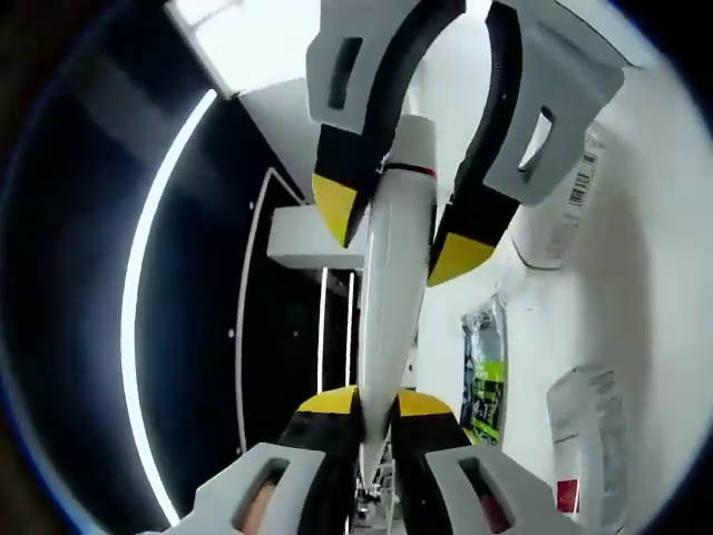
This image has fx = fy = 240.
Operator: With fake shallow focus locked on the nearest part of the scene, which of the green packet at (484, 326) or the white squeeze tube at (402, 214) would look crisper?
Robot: the white squeeze tube
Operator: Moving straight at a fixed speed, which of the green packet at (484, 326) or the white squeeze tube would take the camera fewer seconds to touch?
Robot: the white squeeze tube
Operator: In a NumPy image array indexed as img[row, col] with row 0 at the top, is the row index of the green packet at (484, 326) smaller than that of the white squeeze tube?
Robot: no
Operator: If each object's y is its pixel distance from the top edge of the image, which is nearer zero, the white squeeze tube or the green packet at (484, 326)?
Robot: the white squeeze tube
